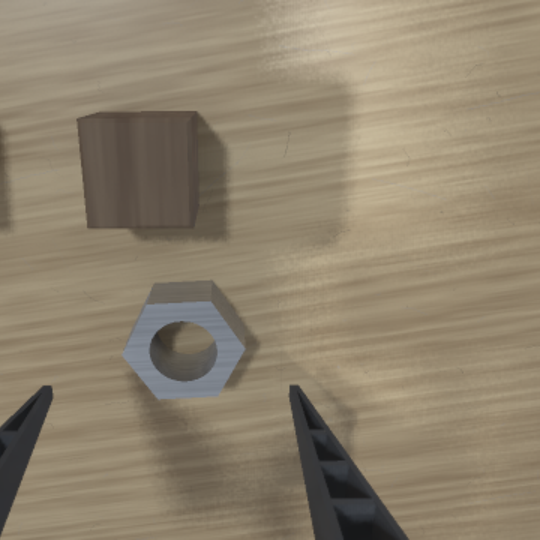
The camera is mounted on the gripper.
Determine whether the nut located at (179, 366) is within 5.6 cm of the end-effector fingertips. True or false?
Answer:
True.
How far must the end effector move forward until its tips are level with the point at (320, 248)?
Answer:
4.8 cm from the fingertips.
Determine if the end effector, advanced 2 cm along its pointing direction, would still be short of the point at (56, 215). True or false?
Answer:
True.
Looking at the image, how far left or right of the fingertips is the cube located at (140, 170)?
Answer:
0.8 cm left or so.
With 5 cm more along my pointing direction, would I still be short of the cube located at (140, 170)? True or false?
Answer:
False.
